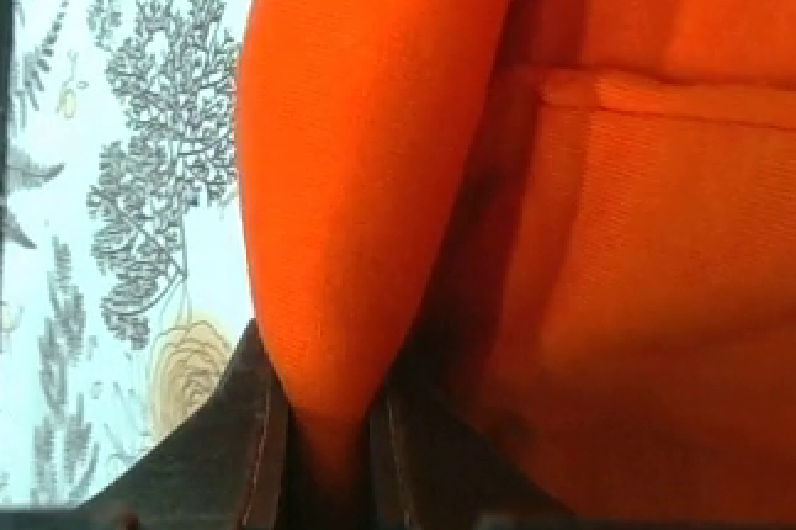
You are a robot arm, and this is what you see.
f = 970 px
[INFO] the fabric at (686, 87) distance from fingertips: 6.8 cm
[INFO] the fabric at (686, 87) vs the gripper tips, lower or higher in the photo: higher
